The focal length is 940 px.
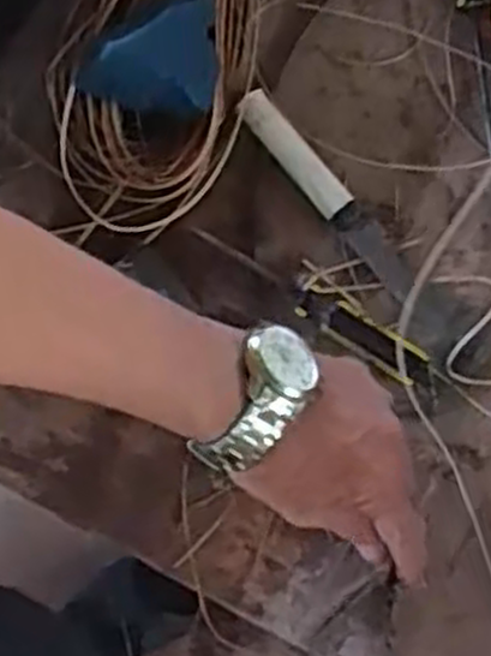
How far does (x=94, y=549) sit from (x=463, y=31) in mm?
875

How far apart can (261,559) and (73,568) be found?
0.731m

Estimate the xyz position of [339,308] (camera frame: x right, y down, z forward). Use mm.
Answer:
(57, -12, 569)

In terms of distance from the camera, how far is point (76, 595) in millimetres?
1196

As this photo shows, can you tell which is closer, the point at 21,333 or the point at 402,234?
the point at 21,333

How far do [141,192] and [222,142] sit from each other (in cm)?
6.0

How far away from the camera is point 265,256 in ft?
1.945

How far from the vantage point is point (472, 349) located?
22.79 inches

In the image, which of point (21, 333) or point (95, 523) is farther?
point (95, 523)

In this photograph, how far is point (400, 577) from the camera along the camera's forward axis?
0.518 m

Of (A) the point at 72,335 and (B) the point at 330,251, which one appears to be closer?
(A) the point at 72,335

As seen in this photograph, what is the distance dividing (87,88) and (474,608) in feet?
1.255

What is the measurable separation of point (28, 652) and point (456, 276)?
41.2 centimetres

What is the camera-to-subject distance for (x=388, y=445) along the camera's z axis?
473 millimetres

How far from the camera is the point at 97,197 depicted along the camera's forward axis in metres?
0.610

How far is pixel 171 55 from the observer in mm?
555

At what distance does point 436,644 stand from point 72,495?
22.7 cm

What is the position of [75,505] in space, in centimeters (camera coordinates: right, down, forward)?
(-9.9, 10.3, 57.8)

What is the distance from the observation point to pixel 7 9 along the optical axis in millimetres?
592

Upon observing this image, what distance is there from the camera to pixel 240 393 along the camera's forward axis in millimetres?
451

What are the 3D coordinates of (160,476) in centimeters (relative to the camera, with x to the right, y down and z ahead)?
(-5.0, 8.7, 57.6)
